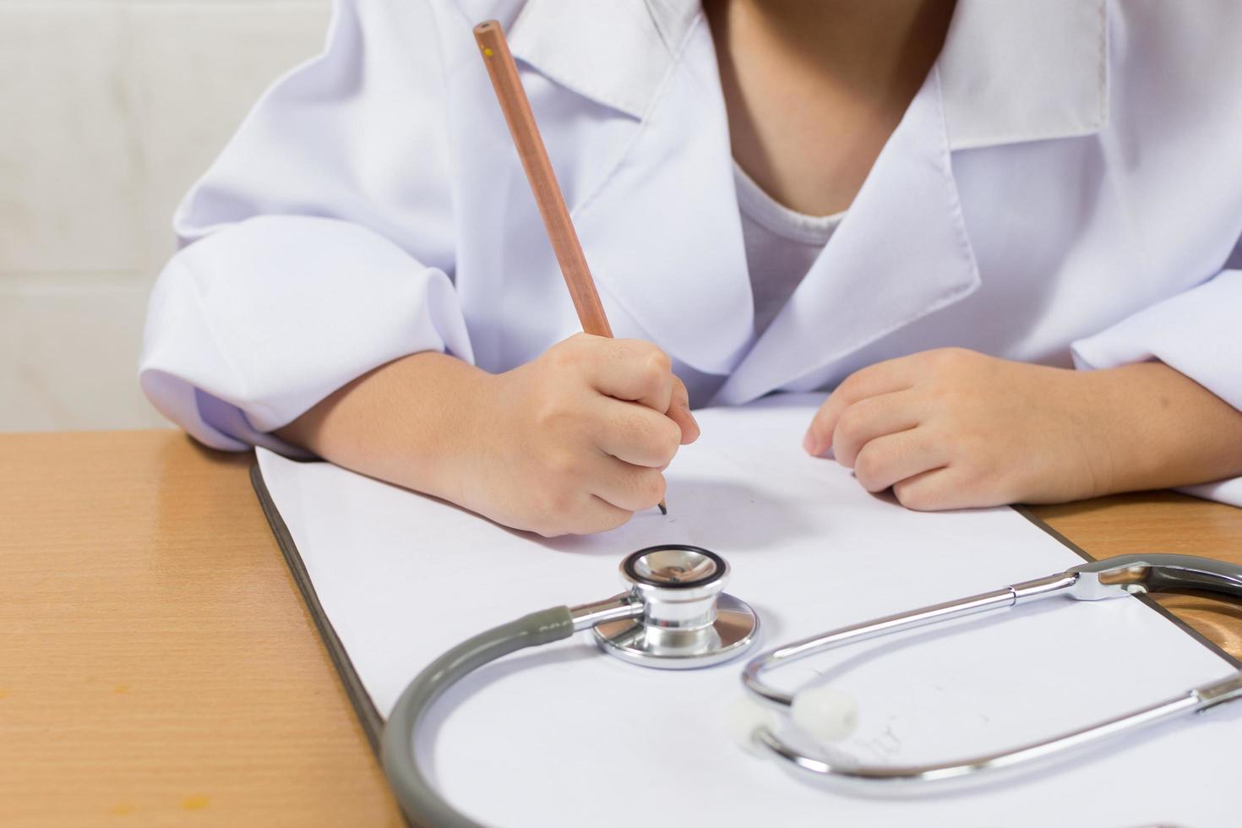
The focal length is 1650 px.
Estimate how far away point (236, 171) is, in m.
0.670
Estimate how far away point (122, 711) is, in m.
0.446
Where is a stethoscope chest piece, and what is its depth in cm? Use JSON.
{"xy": [679, 611], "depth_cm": 45.9}
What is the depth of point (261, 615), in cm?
48.9
